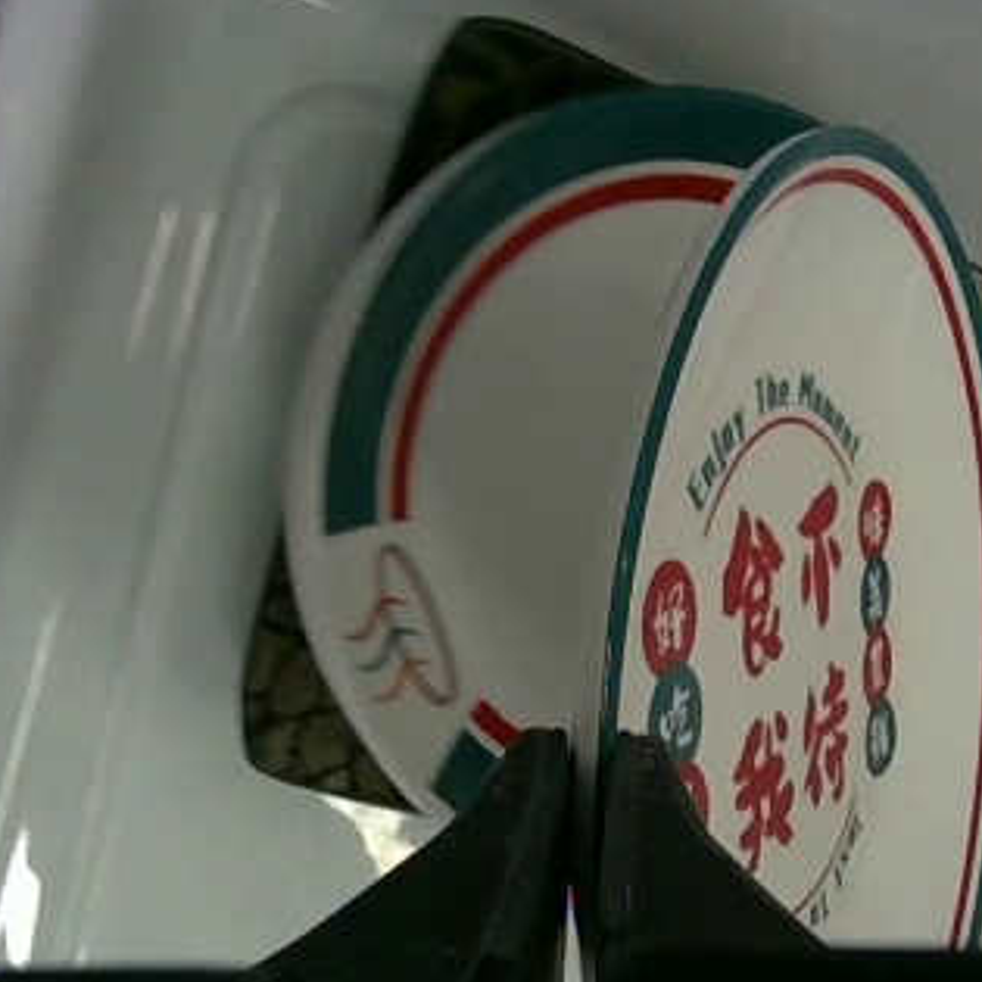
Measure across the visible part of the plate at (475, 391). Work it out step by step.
Physical size ≈ 15.0 cm
Edges: (362, 736), (620, 91)
Size in pixels = √((620 - 362)² + (736 - 91)²) = 695 px
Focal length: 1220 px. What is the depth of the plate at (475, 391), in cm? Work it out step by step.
Depth = focal length · physical size / size in pixels = 1220 · 15.0 / 695 = 26.3 cm
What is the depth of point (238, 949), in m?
0.32
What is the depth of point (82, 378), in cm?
28.2
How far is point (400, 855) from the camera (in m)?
0.34
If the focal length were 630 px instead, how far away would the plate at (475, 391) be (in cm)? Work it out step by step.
Depth = focal length · physical size / size in pixels = 630 · 15.0 / 695 = 13.6 cm
